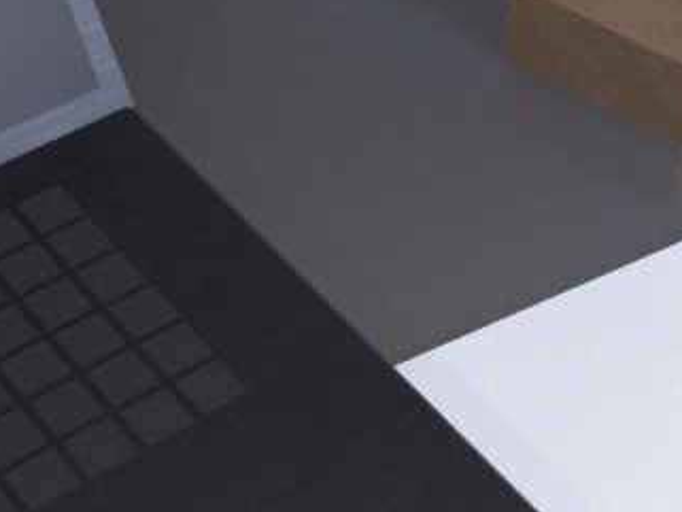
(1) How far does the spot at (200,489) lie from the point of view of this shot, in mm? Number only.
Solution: 534
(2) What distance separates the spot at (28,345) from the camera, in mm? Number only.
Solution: 575
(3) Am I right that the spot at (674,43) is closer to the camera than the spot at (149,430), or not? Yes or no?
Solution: No
